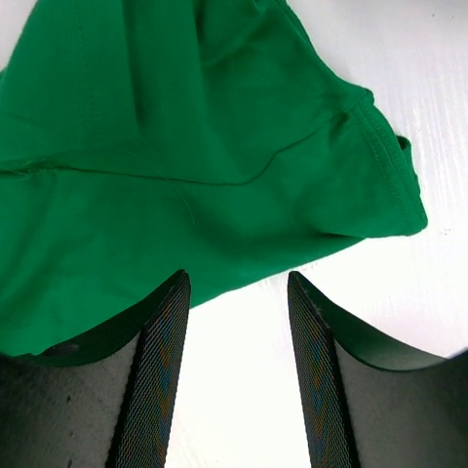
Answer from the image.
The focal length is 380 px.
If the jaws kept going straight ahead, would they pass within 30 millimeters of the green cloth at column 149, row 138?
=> nope
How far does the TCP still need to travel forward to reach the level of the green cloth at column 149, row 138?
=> 3.0 inches
